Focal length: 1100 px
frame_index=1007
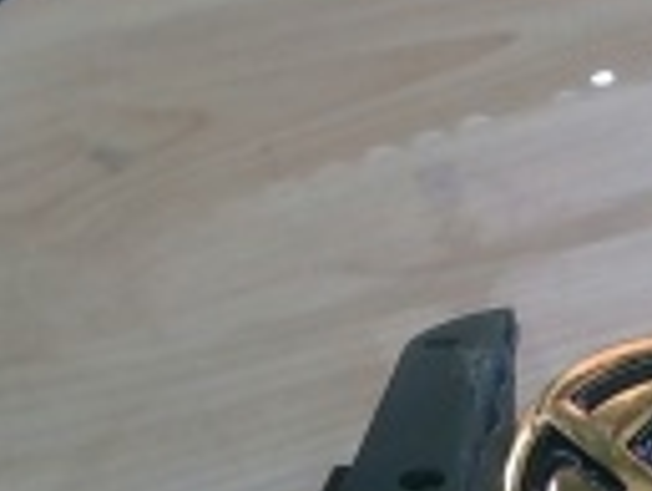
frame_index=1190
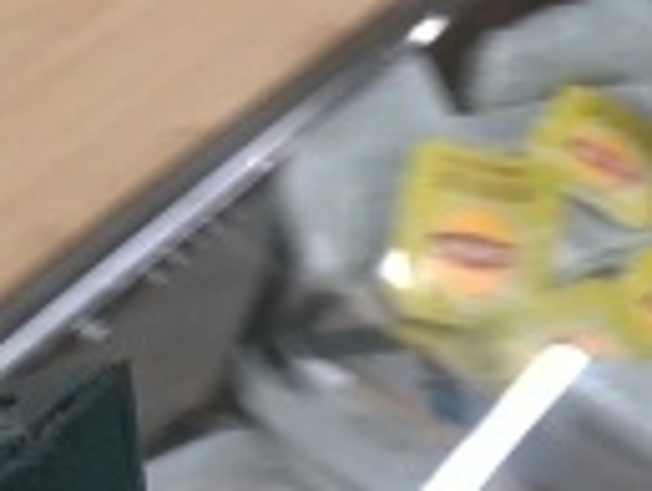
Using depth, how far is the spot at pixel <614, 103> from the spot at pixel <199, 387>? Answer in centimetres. 9.8 cm
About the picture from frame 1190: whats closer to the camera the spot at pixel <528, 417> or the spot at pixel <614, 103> the spot at pixel <528, 417>
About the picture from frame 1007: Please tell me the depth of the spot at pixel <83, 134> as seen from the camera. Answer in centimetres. 25.5 cm
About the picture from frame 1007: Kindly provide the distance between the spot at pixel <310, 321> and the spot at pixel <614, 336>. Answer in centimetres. 5.9 cm
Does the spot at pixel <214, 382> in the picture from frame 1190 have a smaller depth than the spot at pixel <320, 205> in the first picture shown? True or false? true
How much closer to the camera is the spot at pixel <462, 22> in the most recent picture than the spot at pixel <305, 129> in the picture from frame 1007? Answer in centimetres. 3.7 cm
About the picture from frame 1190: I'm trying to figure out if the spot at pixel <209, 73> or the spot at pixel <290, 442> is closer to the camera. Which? the spot at pixel <290, 442>
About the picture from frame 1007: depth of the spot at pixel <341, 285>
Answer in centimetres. 22.3 cm
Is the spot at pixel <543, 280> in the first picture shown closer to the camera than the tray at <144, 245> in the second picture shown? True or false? false
